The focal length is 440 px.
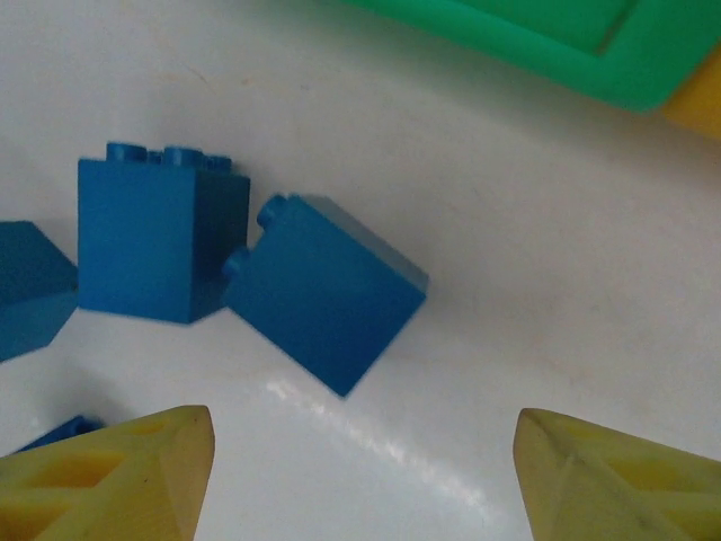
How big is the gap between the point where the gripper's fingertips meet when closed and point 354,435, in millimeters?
48

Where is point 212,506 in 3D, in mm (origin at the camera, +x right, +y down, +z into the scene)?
(-50, 81, 151)

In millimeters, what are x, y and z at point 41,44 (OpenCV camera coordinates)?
(-100, -71, 139)

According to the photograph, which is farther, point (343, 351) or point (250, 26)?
point (250, 26)

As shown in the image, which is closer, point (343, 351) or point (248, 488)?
point (343, 351)

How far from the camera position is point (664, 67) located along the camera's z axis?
0.256 feet

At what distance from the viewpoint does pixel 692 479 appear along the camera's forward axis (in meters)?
0.065

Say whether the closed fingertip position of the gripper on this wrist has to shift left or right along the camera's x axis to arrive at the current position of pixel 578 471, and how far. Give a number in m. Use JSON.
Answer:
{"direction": "right", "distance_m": 0.033}

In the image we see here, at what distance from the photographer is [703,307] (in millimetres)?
116

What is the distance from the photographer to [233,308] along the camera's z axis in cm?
10.5

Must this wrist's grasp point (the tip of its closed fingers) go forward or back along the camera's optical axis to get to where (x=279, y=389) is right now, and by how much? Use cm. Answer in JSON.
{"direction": "forward", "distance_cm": 4.7}

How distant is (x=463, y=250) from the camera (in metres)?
0.125

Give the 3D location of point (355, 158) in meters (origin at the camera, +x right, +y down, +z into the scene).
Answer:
(-0.001, -0.032, 0.126)

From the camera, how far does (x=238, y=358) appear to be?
0.465ft

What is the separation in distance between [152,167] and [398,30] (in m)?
0.074

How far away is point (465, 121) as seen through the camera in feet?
0.393

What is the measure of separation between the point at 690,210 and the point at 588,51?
0.059 m

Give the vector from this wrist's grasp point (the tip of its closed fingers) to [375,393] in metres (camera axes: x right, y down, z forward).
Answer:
(0.004, 0.004, 0.041)

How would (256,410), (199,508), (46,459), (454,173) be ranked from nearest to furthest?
(46,459) → (199,508) → (454,173) → (256,410)

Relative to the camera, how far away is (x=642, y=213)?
11.5 cm

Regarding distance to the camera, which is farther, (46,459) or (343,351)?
(343,351)

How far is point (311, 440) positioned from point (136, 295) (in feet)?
0.230

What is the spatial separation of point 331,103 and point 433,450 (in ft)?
0.351

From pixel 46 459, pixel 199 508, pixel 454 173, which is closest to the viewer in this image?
pixel 46 459

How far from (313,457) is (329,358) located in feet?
0.183

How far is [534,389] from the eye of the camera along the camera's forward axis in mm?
127

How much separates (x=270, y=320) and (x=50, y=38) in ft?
0.390
